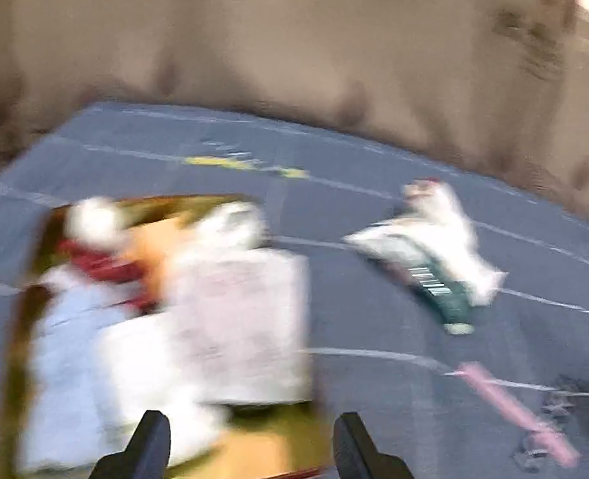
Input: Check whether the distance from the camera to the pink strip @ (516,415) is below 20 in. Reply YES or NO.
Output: YES
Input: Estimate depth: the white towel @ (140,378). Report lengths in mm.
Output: Its depth is about 189 mm.
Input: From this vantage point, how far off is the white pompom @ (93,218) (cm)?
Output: About 26.9 cm.
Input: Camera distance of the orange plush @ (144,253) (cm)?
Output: It's 26.1 cm away.
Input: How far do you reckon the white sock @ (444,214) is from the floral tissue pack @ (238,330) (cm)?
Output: Best guess: 25.4 cm.
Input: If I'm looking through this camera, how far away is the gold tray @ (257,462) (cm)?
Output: Around 20.3 cm.
